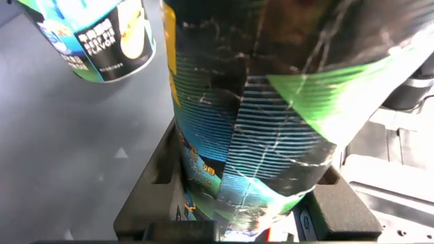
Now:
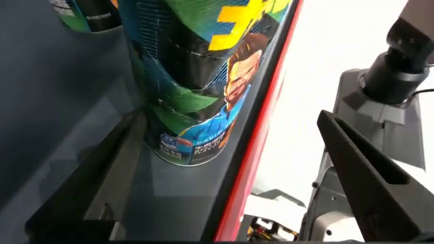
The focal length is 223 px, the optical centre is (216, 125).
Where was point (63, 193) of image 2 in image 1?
on the gripper
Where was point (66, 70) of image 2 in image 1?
[78, 119]
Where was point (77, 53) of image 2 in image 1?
[87, 99]
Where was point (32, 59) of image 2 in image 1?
[43, 111]
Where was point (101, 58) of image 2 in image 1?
[113, 101]
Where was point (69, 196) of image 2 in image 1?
on the gripper
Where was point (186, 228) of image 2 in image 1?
out of view
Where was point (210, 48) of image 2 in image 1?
moved
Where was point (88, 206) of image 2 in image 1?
on the gripper
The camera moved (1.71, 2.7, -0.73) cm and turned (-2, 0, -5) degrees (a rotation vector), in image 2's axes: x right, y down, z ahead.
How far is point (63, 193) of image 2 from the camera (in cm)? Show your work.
Same point in image 1: it moves with the camera, so can't triangulate
Depth by eye ≈ 7.3 cm
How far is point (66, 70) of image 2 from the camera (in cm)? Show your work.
Same point in image 1: (78, 119)
Lens distortion: small
Without the rotation = (78, 119) rotated by (2, 0, 5) degrees = (79, 99)
Disparity in y = 99 − 70 = 29 px
Pixels from centre = 99 − 125 = -26 px
Depth = (focal length × move down − pixels from centre × move ahead) ÷ disparity = (223 × 2.7 − (-26) × (-0.73)) ÷ 29 = (602.1 − 18.98) ÷ 29 = 583.12 ÷ 29 = 20.1 cm
